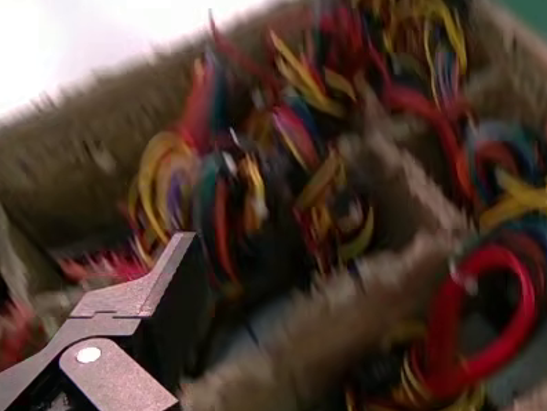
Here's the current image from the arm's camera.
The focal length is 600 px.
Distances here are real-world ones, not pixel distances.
The distance separating the spot at pixel 409,18 and the spot at pixel 353,173 is roughly 9.3 cm.
As for the spot at pixel 265,345 and the spot at pixel 108,342, the farther away is the spot at pixel 265,345.
Of the spot at pixel 353,173 and the spot at pixel 207,386, the camera is farther from the spot at pixel 353,173.
